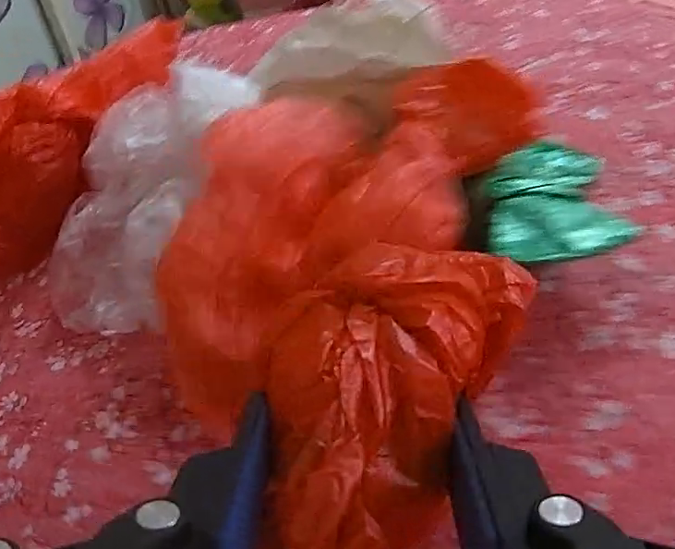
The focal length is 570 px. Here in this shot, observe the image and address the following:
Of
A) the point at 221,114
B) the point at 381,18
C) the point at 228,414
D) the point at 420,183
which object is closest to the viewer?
the point at 228,414

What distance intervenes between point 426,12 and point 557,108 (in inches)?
3.45

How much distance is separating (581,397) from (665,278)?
6.4cm

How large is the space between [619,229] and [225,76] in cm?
17.4

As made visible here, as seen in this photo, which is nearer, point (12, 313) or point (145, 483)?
point (145, 483)

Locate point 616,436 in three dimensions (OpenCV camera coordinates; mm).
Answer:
(82, 48, 149)

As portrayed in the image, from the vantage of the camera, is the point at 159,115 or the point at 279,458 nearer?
the point at 279,458

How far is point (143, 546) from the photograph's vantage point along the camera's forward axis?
0.07 m

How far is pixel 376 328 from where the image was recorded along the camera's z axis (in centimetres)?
10.9

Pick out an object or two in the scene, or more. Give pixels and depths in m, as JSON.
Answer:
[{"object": "knotted red plastic bag", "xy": [325, 367], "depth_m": 0.104}]

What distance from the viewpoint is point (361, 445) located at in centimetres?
9.8

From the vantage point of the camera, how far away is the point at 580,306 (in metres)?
0.18

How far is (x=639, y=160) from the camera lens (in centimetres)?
23.4

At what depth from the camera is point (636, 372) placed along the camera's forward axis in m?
0.16

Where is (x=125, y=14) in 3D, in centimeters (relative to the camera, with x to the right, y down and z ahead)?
(-83.6, -100.7, 193.9)

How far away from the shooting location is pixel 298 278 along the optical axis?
0.576ft

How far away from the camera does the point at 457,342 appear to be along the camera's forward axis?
11.3 centimetres
